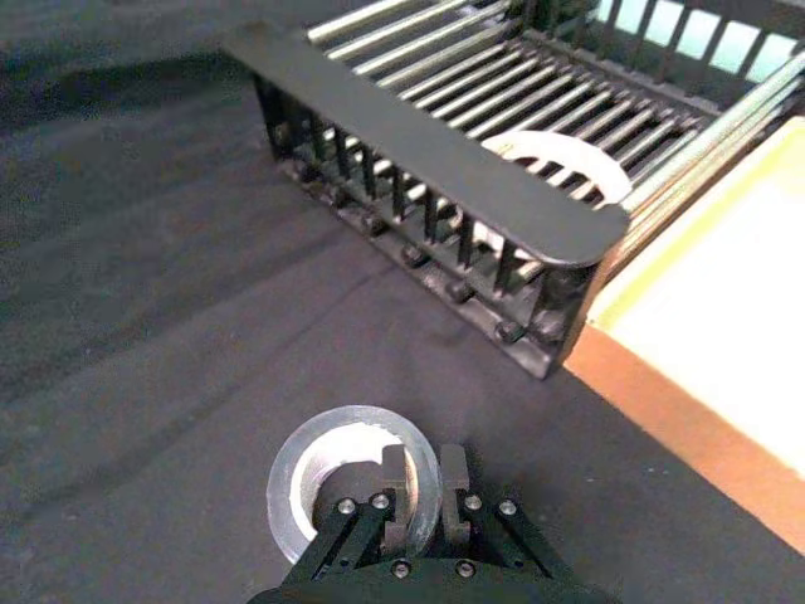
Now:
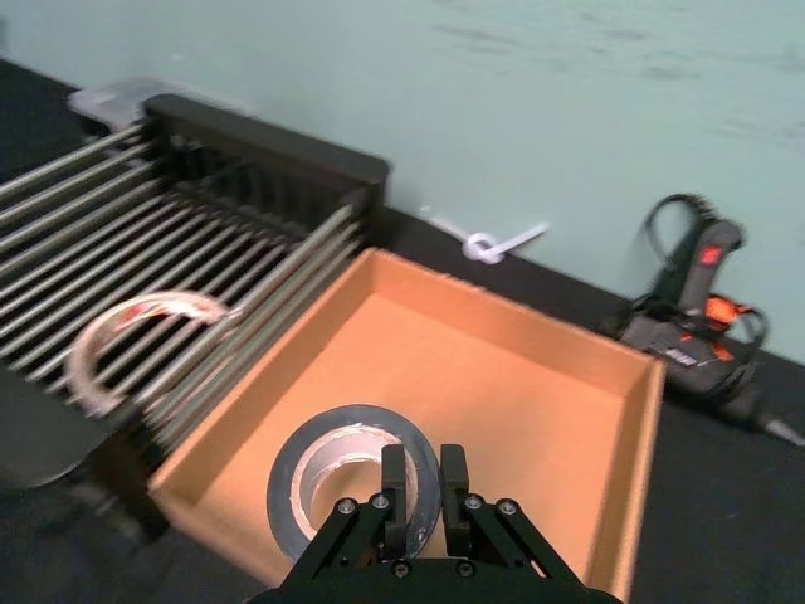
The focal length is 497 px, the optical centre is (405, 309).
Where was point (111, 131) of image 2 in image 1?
out of view
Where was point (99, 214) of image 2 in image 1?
[455, 50]
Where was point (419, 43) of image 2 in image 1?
out of view
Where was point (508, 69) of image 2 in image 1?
out of view
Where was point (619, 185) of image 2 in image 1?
out of view
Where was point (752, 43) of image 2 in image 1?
out of view
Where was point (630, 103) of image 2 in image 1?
out of view
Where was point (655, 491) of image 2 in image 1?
out of view
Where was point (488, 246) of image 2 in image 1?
out of view
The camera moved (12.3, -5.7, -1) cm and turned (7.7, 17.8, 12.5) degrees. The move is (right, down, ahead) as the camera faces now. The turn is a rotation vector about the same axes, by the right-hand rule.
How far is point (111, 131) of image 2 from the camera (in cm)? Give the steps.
Match in image 1: out of view, so can't triangulate
Estimated depth ≈ 46.3 cm
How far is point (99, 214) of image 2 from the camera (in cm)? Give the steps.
Match in image 1: (455, 50)
Lens distortion: small
Without the rotation = (455, 50) rotated by (-7.7, -17.8, -12.5) degrees = (252, 135)
Disparity in x = 252 − 99 = 153 px
Pixels from centre = 252 − 405 = -153 px
Depth = (focal length × move right − pixels from centre × move ahead) / disparity = (497 × 12.3 − (-153) × (-1)) / 153 = (6113.1 − 153) / 153 = 5960.1 / 153 = 39.0 cm
